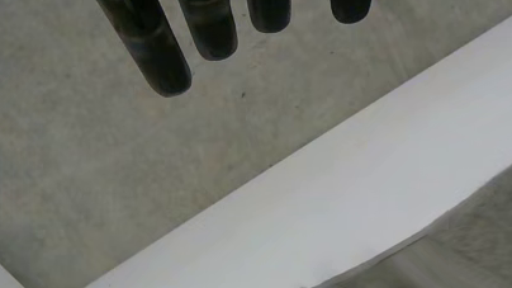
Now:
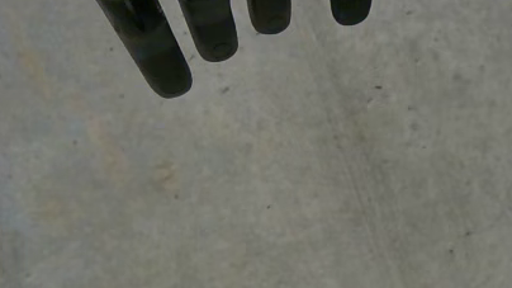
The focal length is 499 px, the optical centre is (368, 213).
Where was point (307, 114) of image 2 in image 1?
out of view
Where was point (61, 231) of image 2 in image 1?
out of view
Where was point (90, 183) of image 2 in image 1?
out of view
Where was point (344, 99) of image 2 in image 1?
out of view
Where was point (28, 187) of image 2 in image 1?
out of view
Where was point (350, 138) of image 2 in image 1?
out of view
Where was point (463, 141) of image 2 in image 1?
out of view
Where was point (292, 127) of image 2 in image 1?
out of view
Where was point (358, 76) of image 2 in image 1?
out of view
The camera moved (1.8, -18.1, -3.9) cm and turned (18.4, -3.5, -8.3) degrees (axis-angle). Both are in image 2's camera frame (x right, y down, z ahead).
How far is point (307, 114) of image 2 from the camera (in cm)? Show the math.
Same point in image 1: out of view, so can't triangulate
Depth ≈ 71.3 cm
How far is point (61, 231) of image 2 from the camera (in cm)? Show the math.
Same point in image 1: out of view, so can't triangulate
Depth ≈ 63.5 cm
